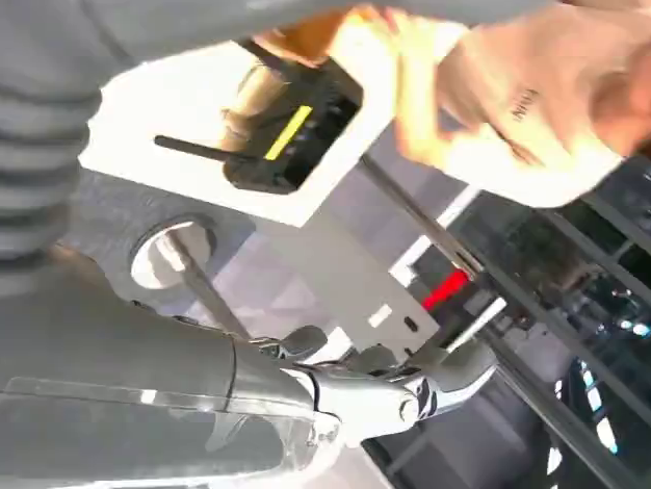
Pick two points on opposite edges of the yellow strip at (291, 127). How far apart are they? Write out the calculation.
Physical size ≈ 7.6 cm
Endpoints: (268, 160), (307, 106)
Size in pixels = √((307 − 268)² + (160 − 106)²) = 67 px
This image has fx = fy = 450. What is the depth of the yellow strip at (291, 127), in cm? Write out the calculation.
Depth = focal length × physical size / size in pixels = 450 × 7.6 / 67 = 51.0 cm
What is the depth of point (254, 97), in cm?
51.6
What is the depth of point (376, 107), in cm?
71.8
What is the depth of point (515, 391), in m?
3.376
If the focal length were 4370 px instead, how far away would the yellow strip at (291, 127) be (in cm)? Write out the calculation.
Depth = focal length × physical size / size in pixels = 4370 × 7.6 / 67 = 495.7 cm
